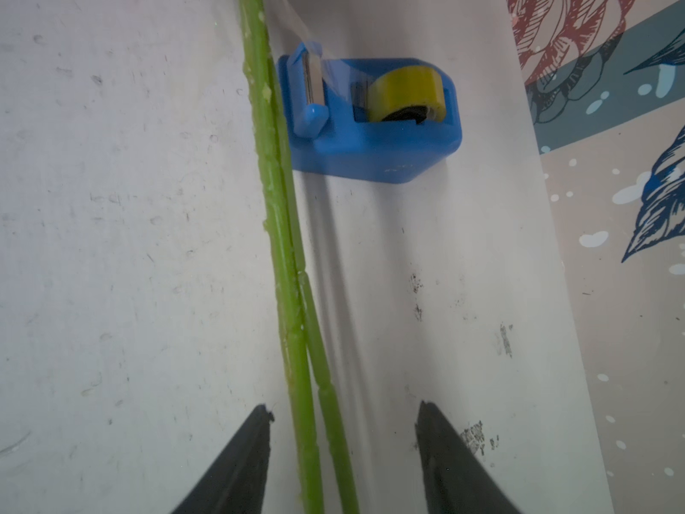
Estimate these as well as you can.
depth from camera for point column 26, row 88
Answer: 11.8 centimeters
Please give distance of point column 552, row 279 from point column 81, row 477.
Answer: 40.8 centimeters
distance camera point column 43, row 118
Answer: 12.0 centimeters
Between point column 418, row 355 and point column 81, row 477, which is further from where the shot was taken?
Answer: point column 418, row 355
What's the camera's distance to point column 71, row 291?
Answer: 11.9 centimeters
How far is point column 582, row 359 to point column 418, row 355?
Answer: 26.9 centimeters
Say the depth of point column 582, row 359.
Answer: 34.1 centimeters
